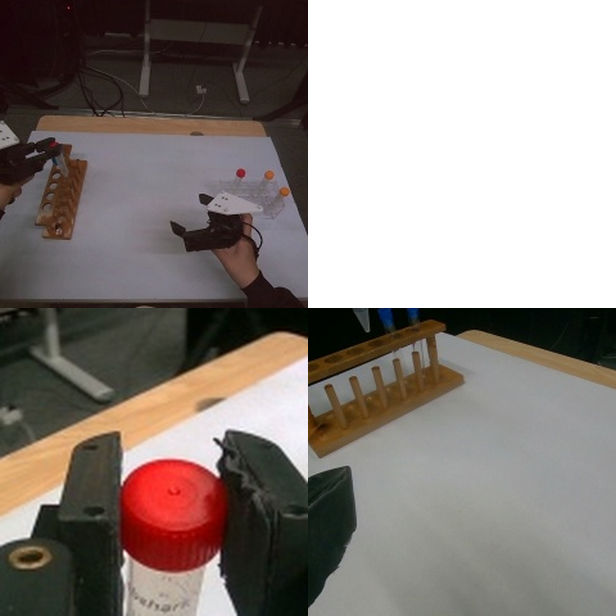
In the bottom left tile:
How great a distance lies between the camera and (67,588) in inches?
2.55

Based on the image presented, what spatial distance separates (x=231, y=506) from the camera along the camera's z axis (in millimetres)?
92

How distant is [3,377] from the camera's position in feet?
6.23

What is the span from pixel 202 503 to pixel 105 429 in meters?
0.48

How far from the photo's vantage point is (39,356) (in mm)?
1976

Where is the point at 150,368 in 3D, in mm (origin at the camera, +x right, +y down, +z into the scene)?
(-17, -358, 1973)

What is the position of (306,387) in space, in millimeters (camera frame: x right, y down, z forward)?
(178, -88, 614)

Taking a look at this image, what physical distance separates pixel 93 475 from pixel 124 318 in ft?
7.75

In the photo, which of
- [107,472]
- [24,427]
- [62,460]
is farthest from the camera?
[24,427]

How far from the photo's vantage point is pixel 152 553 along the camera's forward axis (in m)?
0.09

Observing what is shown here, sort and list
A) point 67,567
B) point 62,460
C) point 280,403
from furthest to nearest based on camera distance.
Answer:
point 280,403 > point 62,460 > point 67,567

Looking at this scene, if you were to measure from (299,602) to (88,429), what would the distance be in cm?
50.1

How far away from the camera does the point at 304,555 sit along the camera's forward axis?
7.6 cm

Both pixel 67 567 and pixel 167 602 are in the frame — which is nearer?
pixel 67 567

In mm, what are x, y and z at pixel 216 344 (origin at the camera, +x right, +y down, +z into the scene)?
(207, -393, 1739)

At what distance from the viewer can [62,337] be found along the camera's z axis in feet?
7.19

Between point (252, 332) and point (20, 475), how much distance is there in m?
1.31

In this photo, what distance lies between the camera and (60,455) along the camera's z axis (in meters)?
0.53

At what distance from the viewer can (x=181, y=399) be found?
24.69 inches

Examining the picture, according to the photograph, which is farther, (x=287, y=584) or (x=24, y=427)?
(x=24, y=427)

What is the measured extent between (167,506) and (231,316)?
1645 millimetres

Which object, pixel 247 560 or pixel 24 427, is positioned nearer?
pixel 247 560
